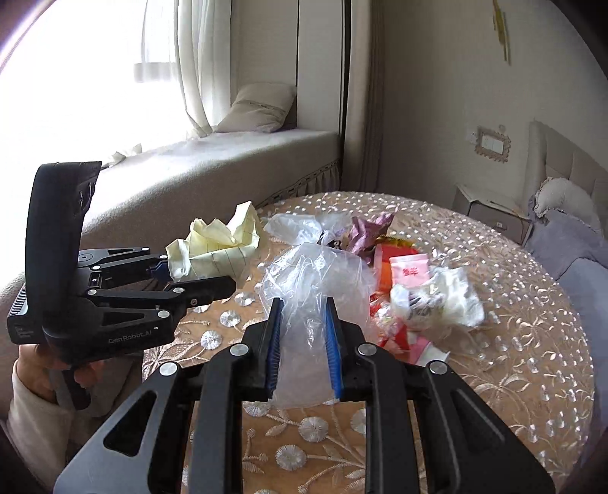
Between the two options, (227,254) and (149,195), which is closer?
(227,254)

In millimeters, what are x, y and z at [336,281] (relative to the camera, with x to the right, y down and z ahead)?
(16, 15, 112)

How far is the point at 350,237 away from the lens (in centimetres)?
34.4

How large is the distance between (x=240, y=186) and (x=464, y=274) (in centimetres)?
44.0

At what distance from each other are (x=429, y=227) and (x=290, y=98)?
1.041m

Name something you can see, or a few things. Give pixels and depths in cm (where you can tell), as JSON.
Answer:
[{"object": "white plastic bag", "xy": [296, 228], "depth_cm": 35.5}, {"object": "white crumpled wrapper", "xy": [437, 300], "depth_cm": 18.0}, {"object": "pink sachet", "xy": [409, 272], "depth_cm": 25.5}, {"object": "purple wrapper", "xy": [367, 232], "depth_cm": 32.3}, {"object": "beige window seat", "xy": [228, 171]}, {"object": "clear plastic bag", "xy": [315, 281]}]

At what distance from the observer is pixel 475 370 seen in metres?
0.181

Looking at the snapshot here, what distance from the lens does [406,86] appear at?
1.101 m

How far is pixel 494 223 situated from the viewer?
97.9 cm

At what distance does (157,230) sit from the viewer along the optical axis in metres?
0.304

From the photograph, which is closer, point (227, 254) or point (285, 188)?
point (227, 254)

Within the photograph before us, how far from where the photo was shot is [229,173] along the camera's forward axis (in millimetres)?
440

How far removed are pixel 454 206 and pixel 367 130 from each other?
0.837 metres

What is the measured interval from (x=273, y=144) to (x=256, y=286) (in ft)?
1.577

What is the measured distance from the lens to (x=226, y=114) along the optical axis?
110.6 cm

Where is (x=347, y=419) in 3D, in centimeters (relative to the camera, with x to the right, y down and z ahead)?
(3.7, 14.6, 16.0)

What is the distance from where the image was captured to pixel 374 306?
0.228 m

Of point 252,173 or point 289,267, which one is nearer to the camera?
point 289,267
